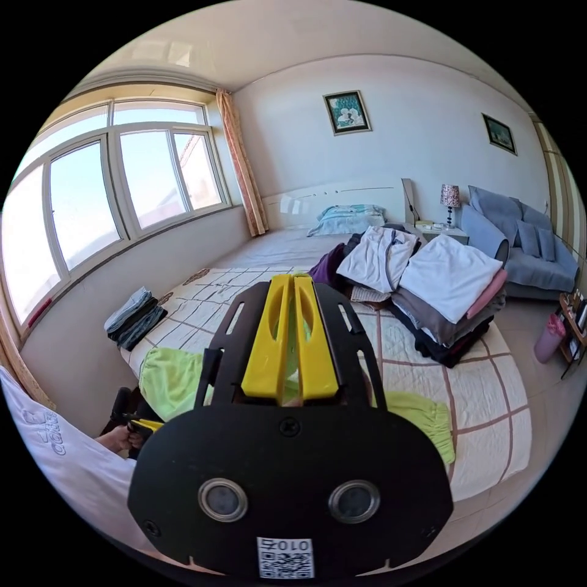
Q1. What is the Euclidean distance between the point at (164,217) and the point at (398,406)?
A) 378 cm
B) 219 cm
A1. B

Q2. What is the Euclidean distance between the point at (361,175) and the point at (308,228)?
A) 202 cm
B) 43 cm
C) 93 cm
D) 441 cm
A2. C

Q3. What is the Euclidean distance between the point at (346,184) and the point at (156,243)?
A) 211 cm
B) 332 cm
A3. A

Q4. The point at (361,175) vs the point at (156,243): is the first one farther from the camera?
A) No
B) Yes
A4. B

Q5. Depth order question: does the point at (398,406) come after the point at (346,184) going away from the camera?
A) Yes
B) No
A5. B

